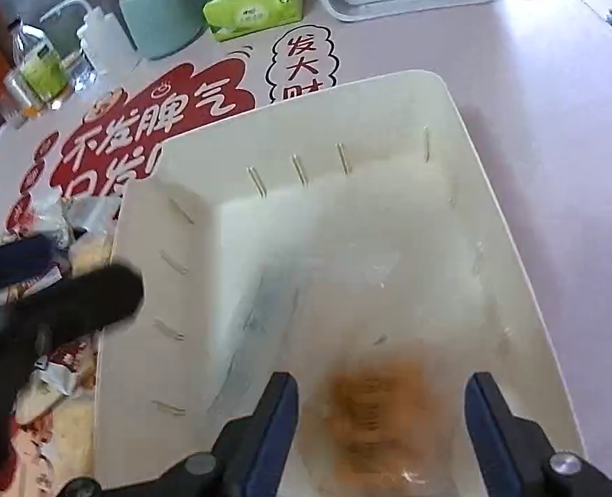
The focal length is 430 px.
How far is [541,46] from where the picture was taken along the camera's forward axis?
392 mm

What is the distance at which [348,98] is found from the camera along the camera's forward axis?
11.63 inches

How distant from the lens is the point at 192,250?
1.148 ft

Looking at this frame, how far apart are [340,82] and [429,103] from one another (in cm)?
17.3

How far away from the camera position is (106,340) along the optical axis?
0.778 feet

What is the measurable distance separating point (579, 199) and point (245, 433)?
0.310 metres

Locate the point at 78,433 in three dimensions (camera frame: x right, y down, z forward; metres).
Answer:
(-0.182, 0.136, 0.272)

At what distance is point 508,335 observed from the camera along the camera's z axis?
214 mm

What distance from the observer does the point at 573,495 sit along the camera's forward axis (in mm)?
54

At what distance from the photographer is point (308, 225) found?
1.107ft

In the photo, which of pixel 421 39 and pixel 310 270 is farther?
pixel 421 39

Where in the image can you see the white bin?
(491,183)

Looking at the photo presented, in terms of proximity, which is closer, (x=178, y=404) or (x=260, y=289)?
(x=178, y=404)

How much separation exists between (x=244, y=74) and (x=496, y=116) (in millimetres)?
308

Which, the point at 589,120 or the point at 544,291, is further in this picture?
the point at 589,120

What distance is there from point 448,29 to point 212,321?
0.419 meters

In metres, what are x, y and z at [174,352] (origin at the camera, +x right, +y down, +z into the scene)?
(-0.099, 0.074, 0.297)

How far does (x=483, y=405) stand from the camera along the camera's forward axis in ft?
0.297
